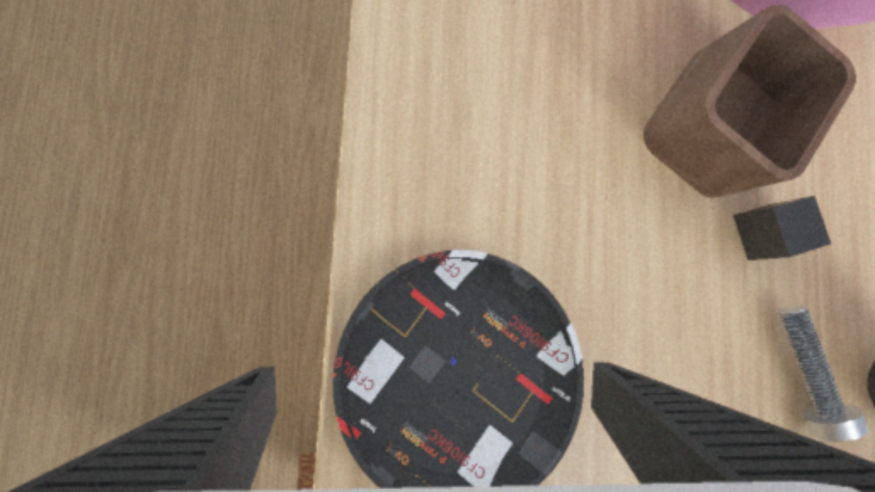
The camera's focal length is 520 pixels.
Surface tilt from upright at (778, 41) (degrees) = 0 degrees
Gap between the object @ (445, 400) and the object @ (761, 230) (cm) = 14 cm
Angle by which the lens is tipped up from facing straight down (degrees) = 14 degrees
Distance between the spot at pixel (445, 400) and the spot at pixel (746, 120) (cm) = 28 cm
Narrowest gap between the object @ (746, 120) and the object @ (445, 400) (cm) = 12 cm
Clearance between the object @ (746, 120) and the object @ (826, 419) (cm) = 8 cm
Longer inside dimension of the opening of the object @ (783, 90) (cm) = 8 cm
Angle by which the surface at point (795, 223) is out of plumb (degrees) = 90 degrees
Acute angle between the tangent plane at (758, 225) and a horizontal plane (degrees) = 90 degrees
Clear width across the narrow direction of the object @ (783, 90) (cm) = 6 cm
